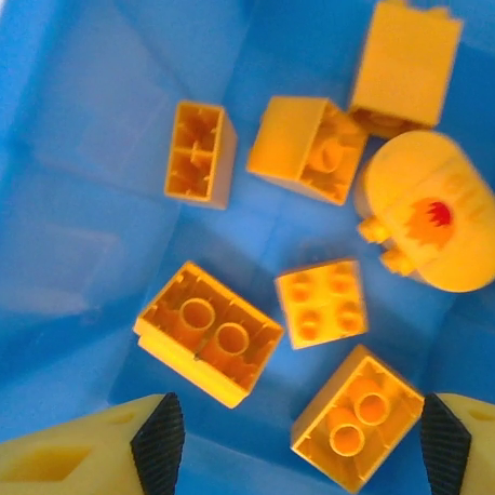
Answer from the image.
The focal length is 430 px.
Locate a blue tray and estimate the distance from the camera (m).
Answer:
<79, 246>, 0.109 meters
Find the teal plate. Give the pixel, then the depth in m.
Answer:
teal plate not visible
